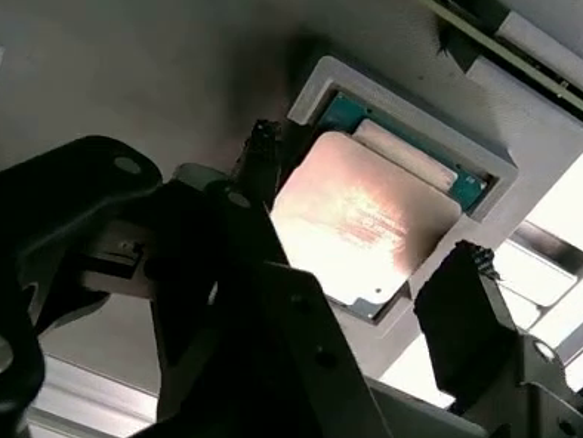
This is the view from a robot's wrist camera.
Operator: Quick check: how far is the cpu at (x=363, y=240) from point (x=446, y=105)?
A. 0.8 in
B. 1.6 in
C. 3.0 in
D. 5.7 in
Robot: B
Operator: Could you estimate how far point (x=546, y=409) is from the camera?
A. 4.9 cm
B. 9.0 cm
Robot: B
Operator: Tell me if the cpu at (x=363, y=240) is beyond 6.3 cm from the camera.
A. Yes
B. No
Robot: A
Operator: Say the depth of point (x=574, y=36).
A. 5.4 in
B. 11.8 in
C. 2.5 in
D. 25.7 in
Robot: A
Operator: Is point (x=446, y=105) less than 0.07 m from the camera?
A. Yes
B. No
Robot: B
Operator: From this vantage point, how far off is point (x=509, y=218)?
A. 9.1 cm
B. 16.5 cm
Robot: B
